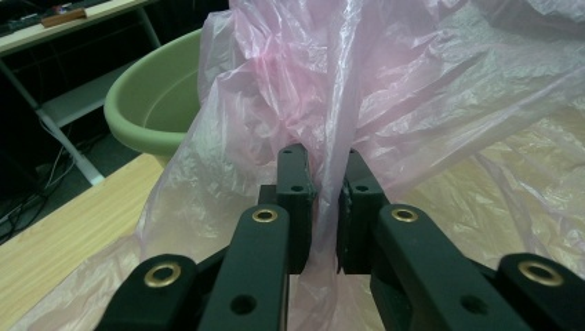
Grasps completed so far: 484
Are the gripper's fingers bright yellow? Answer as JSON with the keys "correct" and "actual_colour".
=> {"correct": false, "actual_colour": "black"}
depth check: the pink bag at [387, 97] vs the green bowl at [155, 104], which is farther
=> The green bowl
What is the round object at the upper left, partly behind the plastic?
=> A green tub or bowl.
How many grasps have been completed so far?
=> 484 grasps
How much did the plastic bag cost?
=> Can't tell from the photo.
